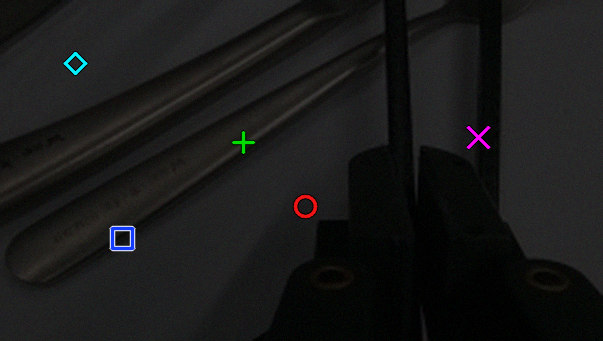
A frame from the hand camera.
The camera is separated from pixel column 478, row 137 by 13.5cm.
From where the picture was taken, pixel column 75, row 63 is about 13.8cm away.
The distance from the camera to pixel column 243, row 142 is 12.9cm.
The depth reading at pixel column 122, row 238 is 11.5cm.
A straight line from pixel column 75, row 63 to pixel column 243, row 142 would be 4.7cm long.
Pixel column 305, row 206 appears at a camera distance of 12.3cm.
